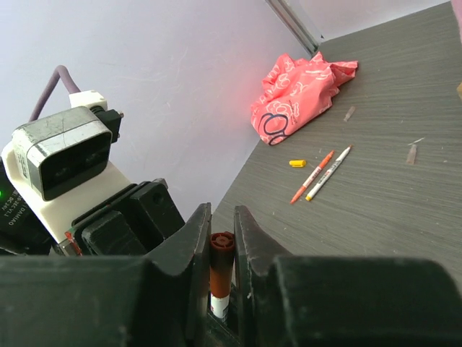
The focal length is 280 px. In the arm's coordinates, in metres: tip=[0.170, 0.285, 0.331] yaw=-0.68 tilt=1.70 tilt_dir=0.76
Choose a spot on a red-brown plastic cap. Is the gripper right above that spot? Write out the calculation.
Red-brown plastic cap: pixel (221, 249)
Where the gripper would land: below the picture
Error right in the picture: about 0.009 m
Error up in the picture: about -0.034 m (measured in the arm's xy plane; from this camera angle, the point appears above the landing spot)
Picture right, in the arm's axes = (cos(yaw), sin(yaw)) = (cos(-0.68), sin(-0.68)) = (0.778, -0.629)
Picture up, in the arm's axes = (-sin(yaw), cos(yaw)) = (0.629, 0.778)
Move = error right * picture right + error up * picture up = 0.009 * (0.778, -0.629) + (-0.034) * (0.629, 0.778) = (-0.014, -0.032) m
Goal = tip + move = (0.170, 0.285) + (-0.014, -0.032) = (0.156, 0.253) m
Length of the move = sqrt((-0.014)^2 + (-0.032)^2) = 0.035 m
Lined up (within 0.02 m)? 0.035 >= 0.02, so no
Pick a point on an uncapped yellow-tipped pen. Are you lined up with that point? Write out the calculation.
Uncapped yellow-tipped pen: pixel (328, 173)
Where the gripper would land: below the picture
Error right in the picture: about -0.028 m
Error up in the picture: about 0.317 m
Picture right, in the arm's axes = (cos(yaw), sin(yaw)) = (cos(-0.68), sin(-0.68)) = (0.778, -0.629)
Picture up, in the arm's axes = (-sin(yaw), cos(yaw)) = (0.629, 0.778)
Move = error right * picture right + error up * picture up = -0.028 * (0.778, -0.629) + 0.317 * (0.629, 0.778) = (0.178, 0.264) m
Goal = tip + move = (0.170, 0.285) + (0.178, 0.264) = (0.348, 0.549) m
Length of the move = sqrt(0.178^2 + 0.264^2) = 0.318 m
Lined up (within 0.02 m)? 0.318 >= 0.02, so no
